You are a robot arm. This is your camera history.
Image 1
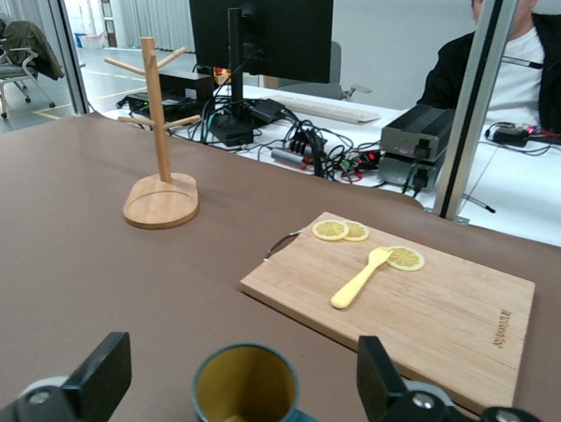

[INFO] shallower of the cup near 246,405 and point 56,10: The cup near 246,405
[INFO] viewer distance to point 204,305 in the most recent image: 0.506 m
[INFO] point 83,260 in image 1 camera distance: 0.580 m
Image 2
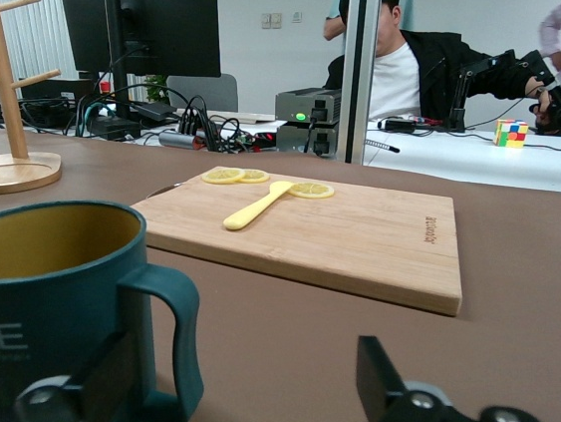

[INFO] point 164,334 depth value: 0.248 m
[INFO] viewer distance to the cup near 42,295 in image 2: 0.127 m
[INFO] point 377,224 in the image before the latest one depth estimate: 0.670 m
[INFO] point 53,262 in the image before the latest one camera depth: 0.573 m
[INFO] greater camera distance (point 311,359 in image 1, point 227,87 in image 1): Point 227,87 in image 1
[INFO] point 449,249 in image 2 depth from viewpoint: 0.343 m
